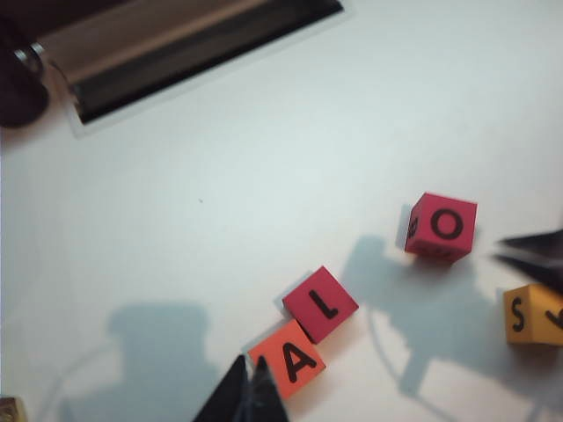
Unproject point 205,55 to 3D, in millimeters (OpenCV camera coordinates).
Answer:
(-112, -210, 539)

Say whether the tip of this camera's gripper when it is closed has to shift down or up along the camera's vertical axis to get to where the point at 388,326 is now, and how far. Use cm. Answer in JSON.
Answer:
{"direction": "down", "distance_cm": 7.8}

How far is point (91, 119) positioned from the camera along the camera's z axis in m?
0.51

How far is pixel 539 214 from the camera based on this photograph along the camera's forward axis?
43.5 cm

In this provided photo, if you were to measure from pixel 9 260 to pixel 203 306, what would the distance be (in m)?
0.23

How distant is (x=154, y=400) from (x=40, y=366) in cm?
12.6

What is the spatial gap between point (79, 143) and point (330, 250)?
0.34 meters

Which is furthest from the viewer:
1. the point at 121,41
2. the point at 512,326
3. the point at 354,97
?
the point at 121,41

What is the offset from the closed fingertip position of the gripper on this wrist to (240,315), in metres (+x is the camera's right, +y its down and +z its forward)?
(-0.041, 0.069, 0.320)

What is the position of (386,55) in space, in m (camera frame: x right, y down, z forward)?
(0.127, -0.203, 0.521)

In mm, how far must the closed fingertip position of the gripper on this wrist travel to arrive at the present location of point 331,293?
280

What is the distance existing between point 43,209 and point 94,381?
0.683 ft

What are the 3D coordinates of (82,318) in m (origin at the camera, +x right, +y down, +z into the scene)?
(-0.218, 0.112, 0.423)

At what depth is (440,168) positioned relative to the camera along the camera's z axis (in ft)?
1.51

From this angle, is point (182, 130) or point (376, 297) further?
point (182, 130)

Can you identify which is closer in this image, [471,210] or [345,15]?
[471,210]

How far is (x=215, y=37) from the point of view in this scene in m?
0.55

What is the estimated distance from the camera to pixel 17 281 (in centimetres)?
44.1

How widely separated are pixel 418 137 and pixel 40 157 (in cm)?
46.2

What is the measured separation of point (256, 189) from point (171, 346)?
0.627 feet

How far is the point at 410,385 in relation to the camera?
1.257ft

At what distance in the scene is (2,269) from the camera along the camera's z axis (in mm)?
447

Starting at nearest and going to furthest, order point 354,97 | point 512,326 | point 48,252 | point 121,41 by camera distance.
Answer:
point 512,326 < point 48,252 < point 354,97 < point 121,41

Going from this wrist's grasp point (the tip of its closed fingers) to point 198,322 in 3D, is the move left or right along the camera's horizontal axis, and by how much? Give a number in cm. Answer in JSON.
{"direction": "left", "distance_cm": 8.5}

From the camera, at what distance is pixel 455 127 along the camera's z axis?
1.569 ft

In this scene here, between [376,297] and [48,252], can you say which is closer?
[376,297]

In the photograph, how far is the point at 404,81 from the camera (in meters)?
0.51
